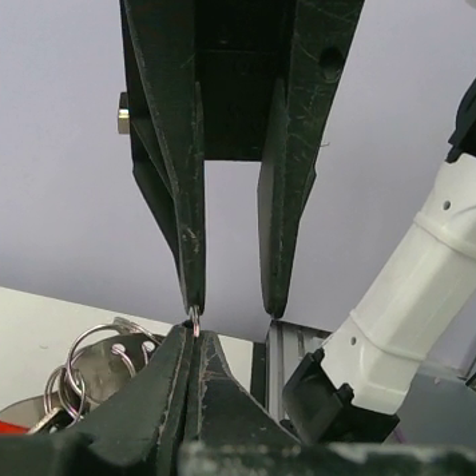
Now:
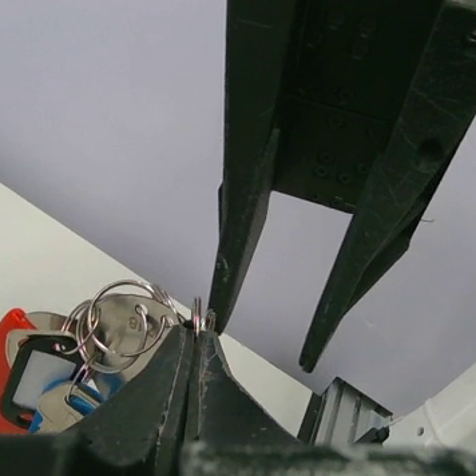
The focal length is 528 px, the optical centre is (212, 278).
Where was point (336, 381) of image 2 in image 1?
[273, 324]
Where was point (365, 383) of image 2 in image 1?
[300, 314]
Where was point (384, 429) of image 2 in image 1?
[319, 351]
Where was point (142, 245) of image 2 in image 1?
[42, 266]
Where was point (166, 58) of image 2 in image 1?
out of view
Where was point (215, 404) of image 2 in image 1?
on the gripper
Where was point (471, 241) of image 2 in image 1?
[341, 148]
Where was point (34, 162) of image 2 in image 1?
out of view
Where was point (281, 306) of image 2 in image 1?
hidden
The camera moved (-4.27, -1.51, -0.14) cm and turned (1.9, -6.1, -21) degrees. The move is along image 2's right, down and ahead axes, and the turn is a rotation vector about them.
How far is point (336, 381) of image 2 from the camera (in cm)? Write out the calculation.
In image 1: (273, 324)
Lens distortion: small
Corrected for the turn = (273, 324) rotated by (-1.9, 6.1, 21) degrees = (306, 372)
Parallax in x = 306 - 336 = -30 px
Pixels from centre = 306 - 212 = 94 px
Depth = (focal length * move right - pixels from centre * move ahead) / parallax = (528 * (-4.27) - 94 * (-0.14)) / (-30) = (-2254.56 - (-13.16)) / (-30) = -2241.4 / (-30) = 74.7 cm
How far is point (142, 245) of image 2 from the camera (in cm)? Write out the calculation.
In image 1: (42, 266)
Lens distortion: small
Corrected for the turn = (42, 266) rotated by (-1.9, 6.1, 21) degrees = (113, 235)
Parallax in x = 113 - 142 = -29 px
Pixels from centre = 113 - 212 = -99 px
Depth = (focal length * move right - pixels from centre * move ahead) / parallax = (528 * (-4.27) - (-99) * (-0.14)) / (-29) = (-2254.56 - 13.86) / (-29) = -2268.42 / (-29) = 78.2 cm
